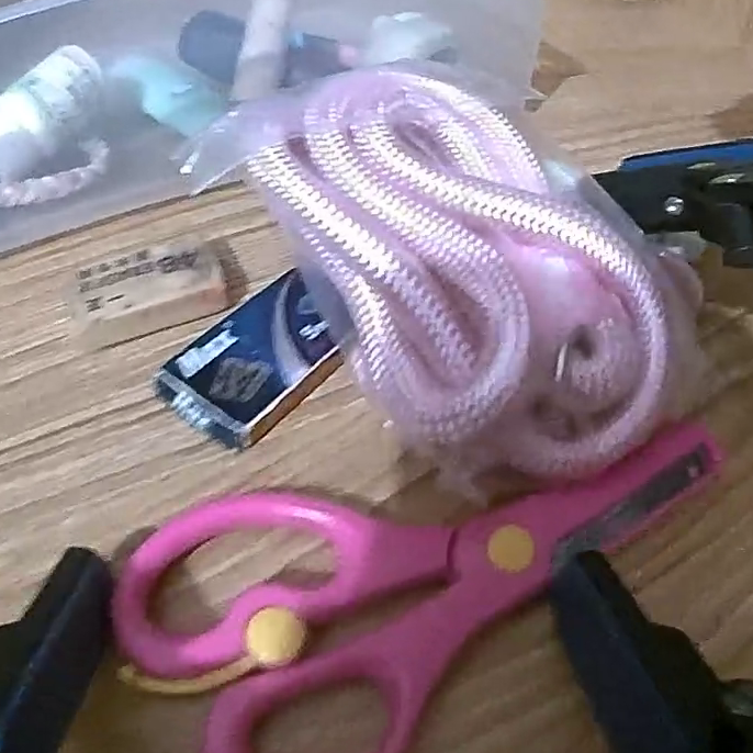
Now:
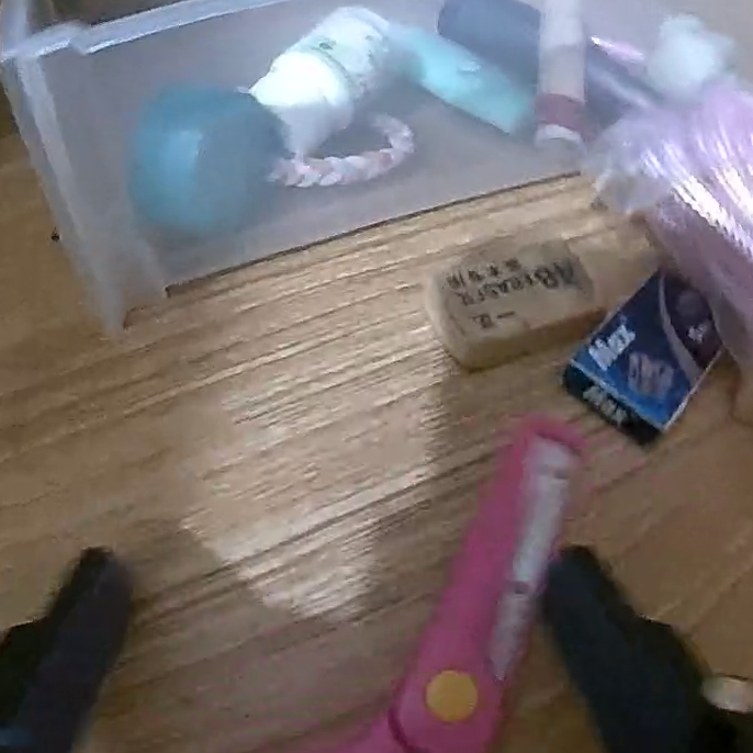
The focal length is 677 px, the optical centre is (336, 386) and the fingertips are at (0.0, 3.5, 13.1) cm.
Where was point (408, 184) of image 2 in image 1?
[102, 198]
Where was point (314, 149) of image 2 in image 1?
[20, 174]
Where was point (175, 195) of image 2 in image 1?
out of view
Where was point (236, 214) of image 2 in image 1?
out of view
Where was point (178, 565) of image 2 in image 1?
out of view
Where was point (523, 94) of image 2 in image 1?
[220, 106]
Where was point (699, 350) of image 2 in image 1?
[309, 346]
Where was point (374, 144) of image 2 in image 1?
[74, 165]
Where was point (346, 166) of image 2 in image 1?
[40, 185]
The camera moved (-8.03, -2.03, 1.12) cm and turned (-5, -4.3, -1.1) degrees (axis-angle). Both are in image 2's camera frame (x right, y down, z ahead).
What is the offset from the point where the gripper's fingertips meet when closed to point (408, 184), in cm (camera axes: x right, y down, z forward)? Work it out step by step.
In image 1: (102, 198)
Lens distortion: too large to triangulate
Depth by eye: about 17.3 cm
Right of the camera: about 1.9 cm
Down from the camera: about -5.3 cm
From the fingertips = (right, down, depth) - fingertips = (1.9, -5.3, 17.3) - (0.0, 3.5, 13.1) = (1.9, -8.8, 4.2) cm
Between the fingers? no
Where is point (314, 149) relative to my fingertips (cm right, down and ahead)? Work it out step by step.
In image 1: (20, 174)
Lens distortion: too large to triangulate
Depth by eye: about 15.0 cm
Right of the camera: about -0.5 cm
Down from the camera: about -5.5 cm
From the fingertips = (right, down, depth) - fingertips = (-0.5, -5.5, 15.0) - (0.0, 3.5, 13.1) = (-0.5, -9.0, 1.9) cm
Between the fingers? no
